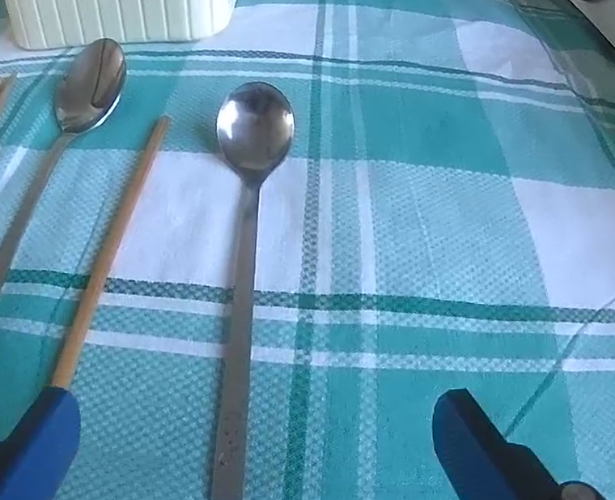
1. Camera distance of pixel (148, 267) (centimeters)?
18.2
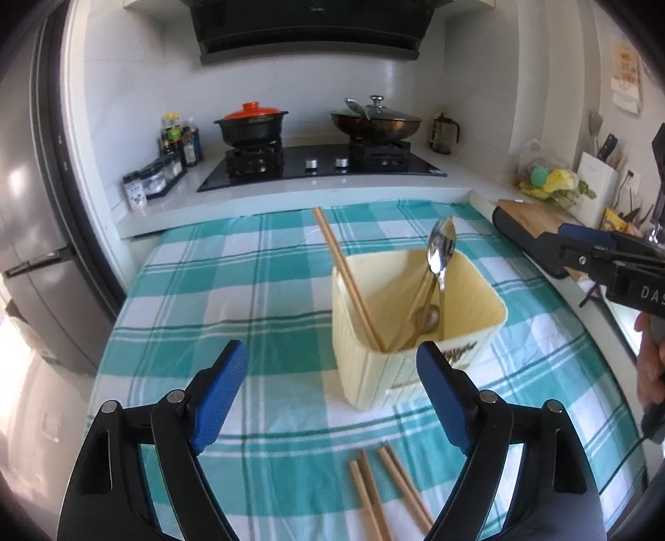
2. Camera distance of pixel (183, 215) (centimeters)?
56.4
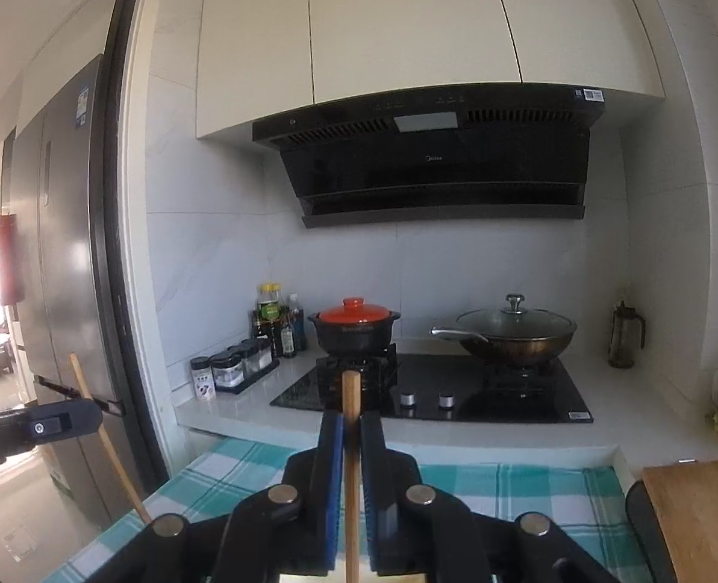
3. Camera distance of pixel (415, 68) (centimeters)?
74.5
